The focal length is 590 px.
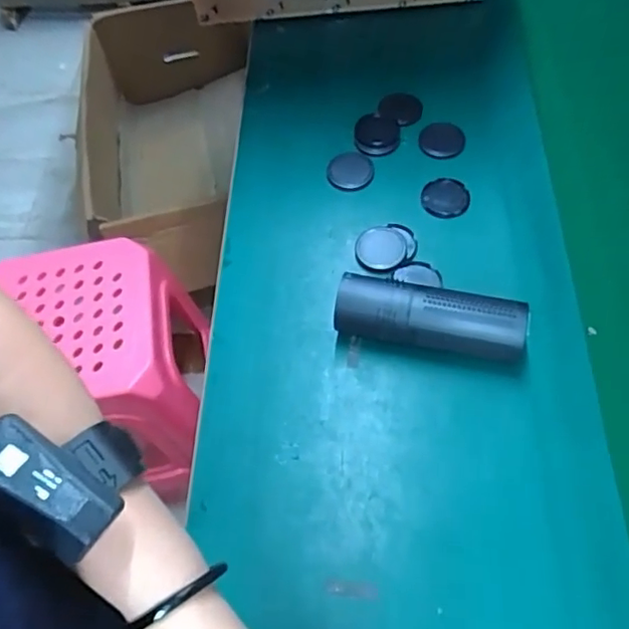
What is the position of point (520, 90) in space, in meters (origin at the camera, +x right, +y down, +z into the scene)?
(0.248, -0.268, 0.703)

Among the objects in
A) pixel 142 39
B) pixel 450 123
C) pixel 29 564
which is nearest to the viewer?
pixel 29 564

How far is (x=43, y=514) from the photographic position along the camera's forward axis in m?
0.247

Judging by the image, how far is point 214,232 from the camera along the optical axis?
112.9 centimetres

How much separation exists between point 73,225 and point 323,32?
1054 millimetres

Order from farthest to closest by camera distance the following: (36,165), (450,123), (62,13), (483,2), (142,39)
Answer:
(62,13) > (36,165) > (142,39) > (483,2) > (450,123)

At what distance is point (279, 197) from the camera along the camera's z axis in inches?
25.46

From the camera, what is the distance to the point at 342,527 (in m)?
0.471

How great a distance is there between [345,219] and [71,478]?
42.4 centimetres

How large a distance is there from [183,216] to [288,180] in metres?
0.501

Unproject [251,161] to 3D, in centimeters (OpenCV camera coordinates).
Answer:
(-7.3, -17.8, 68.1)

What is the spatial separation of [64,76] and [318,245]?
68.62 inches

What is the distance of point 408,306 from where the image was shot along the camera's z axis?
50.8cm

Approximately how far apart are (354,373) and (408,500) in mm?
121

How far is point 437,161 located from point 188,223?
1.983 ft

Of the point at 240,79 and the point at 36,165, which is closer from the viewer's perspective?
the point at 240,79

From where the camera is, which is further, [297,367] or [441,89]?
[441,89]

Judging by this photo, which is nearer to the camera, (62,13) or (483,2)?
(483,2)

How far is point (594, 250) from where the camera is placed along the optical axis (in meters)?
1.482

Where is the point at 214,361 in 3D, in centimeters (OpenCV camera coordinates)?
(-9.4, 4.4, 55.2)

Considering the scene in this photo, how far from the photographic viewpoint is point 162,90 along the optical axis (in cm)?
162.9

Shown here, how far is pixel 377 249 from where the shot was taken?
1.961 feet

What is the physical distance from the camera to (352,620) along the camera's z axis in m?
0.438
